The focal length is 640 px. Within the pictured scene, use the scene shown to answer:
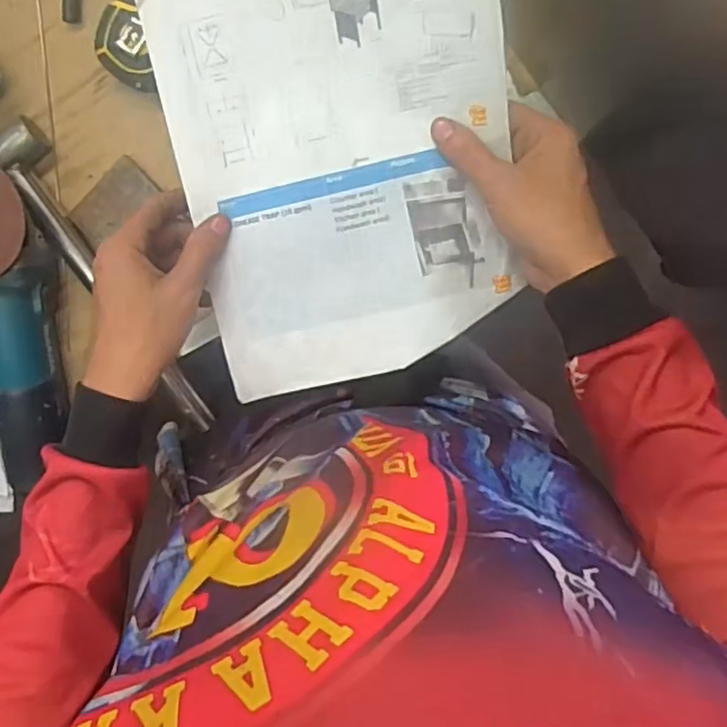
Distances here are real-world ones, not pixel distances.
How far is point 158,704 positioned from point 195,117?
0.332m

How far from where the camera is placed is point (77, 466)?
1.134ft

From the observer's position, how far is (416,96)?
0.418 m

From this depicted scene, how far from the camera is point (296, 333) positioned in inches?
17.27

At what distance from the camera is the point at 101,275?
0.366 m

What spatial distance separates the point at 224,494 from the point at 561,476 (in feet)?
0.646

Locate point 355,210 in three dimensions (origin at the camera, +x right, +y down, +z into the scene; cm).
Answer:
(-0.9, -10.4, 42.8)

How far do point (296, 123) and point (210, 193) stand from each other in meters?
0.072

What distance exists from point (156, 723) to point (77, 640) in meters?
0.181

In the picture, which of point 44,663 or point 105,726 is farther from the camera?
point 44,663

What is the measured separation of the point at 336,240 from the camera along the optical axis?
1.414ft

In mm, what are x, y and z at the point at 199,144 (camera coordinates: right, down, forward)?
(-109, -145, 401)

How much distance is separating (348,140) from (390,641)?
31.3 cm

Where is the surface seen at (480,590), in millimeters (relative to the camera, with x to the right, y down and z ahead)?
(38, 78, 239)

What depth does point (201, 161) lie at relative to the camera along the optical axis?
40.5 centimetres

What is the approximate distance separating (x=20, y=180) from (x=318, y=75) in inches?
10.73

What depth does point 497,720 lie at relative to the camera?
7.49 inches

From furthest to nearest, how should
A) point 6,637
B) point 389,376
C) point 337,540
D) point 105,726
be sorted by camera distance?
point 389,376 → point 6,637 → point 337,540 → point 105,726

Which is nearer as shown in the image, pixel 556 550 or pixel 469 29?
pixel 556 550

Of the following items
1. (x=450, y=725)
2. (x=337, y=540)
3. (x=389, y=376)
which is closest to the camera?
(x=450, y=725)

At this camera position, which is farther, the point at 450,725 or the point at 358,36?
the point at 358,36

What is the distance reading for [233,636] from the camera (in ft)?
0.754

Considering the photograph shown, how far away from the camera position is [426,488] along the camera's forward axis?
30.2 cm
